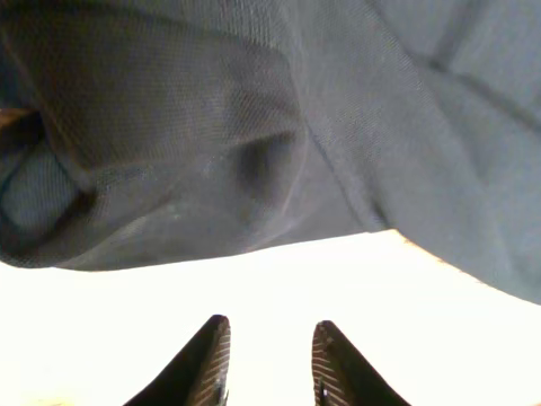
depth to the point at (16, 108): 11.5 centimetres
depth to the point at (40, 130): 11.8 centimetres
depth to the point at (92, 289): 14.9 centimetres
